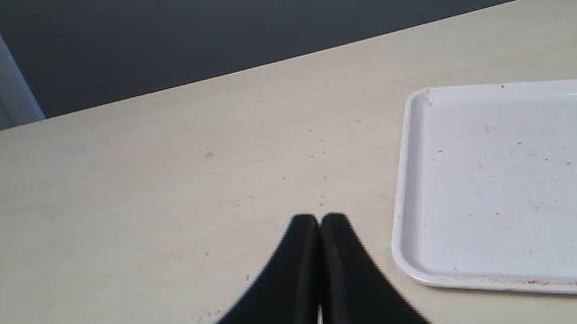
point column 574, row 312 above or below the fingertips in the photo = below
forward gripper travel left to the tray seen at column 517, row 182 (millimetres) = 262
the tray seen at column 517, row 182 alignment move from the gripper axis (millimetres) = right 165, down 119
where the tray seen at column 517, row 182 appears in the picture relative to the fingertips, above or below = above
